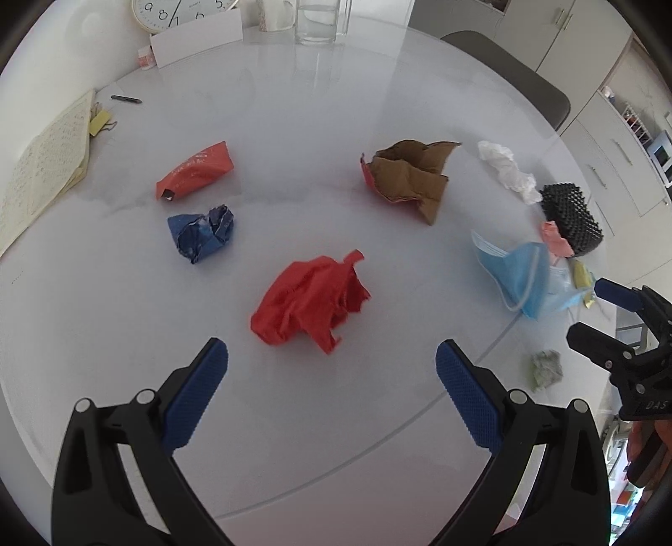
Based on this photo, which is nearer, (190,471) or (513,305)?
(190,471)

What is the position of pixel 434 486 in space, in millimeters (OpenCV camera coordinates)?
(84, 174, 146)

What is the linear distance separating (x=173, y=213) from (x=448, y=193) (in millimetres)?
272

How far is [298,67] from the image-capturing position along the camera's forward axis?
30.7cm

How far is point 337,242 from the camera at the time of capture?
208 millimetres

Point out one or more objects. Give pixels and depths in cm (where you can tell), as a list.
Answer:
- blue paper ball (201, 231): 17.4 cm
- orange wrapper (195, 169): 19.5 cm
- round white table (293, 104): 26.8 cm
- crumpled red paper (308, 300): 14.3 cm
- notebook (42, 164)
- pen (125, 98)

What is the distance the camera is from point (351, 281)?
0.544 ft

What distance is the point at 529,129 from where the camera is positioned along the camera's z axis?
341 mm

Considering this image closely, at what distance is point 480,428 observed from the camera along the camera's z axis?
0.211 ft

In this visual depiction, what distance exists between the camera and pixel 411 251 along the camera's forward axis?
21.2cm

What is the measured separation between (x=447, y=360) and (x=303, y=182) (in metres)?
0.191

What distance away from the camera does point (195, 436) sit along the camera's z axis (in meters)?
0.145

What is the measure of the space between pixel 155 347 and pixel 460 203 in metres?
0.312

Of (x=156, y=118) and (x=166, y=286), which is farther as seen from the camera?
(x=156, y=118)

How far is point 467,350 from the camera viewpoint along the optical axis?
0.616ft

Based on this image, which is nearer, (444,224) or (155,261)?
(155,261)

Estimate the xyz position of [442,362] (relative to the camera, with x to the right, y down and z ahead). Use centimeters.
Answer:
(5.0, 4.0, 10.5)

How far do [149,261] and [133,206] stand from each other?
74 mm
